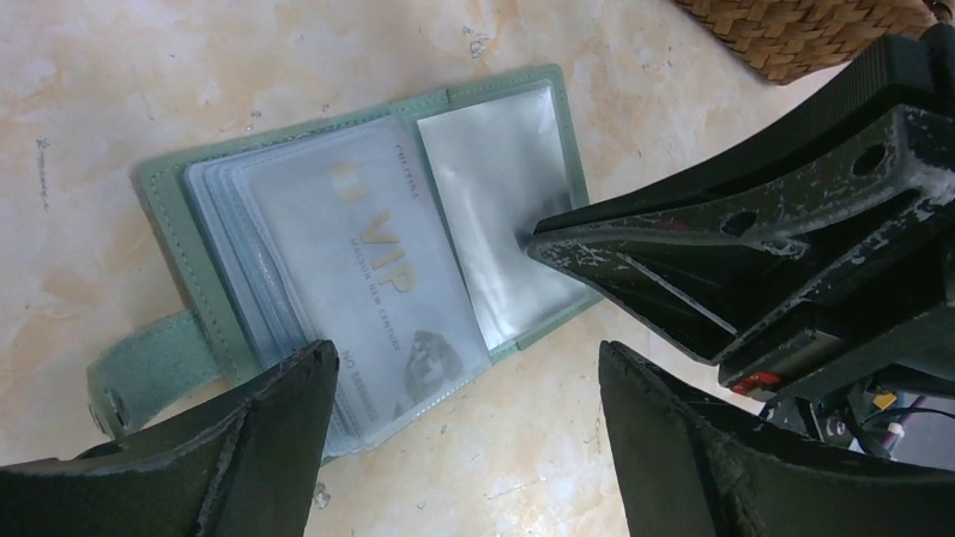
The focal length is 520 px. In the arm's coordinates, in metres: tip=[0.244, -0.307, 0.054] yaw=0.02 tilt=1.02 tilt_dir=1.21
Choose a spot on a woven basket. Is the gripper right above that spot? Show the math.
Woven basket: at (795, 36)
Going straight down, the gripper lands at: (422, 348)
Error right in the image: about 0.204 m
Error up in the image: about 0.156 m
Image right, in the arm's axes = (cos(yaw), sin(yaw)) = (cos(0.02), sin(0.02)) = (1.000, 0.020)
Image up, in the arm's axes = (-sin(yaw), cos(yaw)) = (-0.020, 1.000)
Move = error right * image right + error up * image up = 0.204 * (1.000, 0.020) + 0.156 * (-0.020, 1.000) = (0.201, 0.160) m
Goal = tip + move = (0.244, -0.307) + (0.201, 0.160) = (0.445, -0.147) m
Length of the move = sqrt(0.201^2 + 0.160^2) = 0.257 m
Lined up (within 0.02 m)? 0.257 >= 0.02, so no
